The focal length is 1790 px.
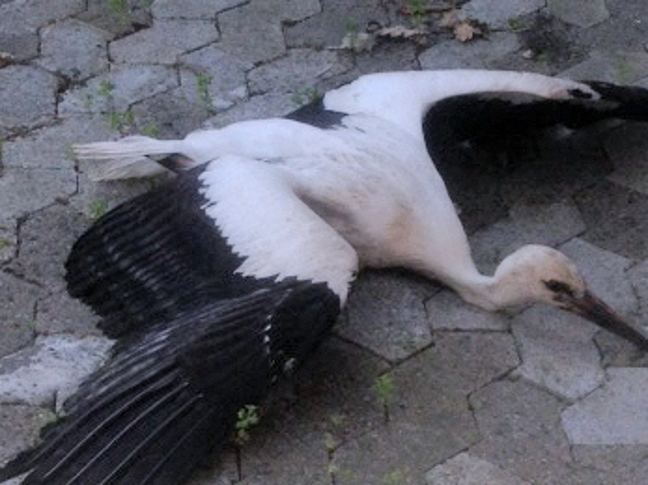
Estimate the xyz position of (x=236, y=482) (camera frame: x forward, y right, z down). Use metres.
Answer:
(3.48, -0.17, 0.46)

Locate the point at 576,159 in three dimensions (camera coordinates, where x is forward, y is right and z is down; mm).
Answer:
(4464, 631, -207)

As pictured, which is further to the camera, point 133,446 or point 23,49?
point 23,49

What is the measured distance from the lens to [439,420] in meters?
3.65

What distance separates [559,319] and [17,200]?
1.28 m

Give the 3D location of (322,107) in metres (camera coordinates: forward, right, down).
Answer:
(4.23, 0.00, -0.32)

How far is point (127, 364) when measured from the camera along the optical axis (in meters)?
3.49

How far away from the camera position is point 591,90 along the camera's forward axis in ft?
14.1

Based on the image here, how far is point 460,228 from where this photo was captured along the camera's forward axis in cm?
399

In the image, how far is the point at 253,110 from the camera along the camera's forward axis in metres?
4.53

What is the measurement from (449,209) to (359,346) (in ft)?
1.27

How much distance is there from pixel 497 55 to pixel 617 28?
0.38m

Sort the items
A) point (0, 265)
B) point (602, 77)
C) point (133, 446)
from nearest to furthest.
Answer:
point (133, 446)
point (0, 265)
point (602, 77)

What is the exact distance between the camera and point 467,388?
3.74m

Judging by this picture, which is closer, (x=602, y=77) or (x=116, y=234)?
(x=116, y=234)

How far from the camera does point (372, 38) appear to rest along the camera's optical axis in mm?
4843

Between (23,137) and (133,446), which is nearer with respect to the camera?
(133,446)

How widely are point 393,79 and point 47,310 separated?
1012mm

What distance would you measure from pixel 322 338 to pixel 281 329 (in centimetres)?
10

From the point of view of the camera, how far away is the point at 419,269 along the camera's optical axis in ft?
13.2

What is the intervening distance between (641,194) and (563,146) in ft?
0.88

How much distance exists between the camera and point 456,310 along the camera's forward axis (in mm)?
3977

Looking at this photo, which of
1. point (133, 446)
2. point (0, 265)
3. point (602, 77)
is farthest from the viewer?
point (602, 77)
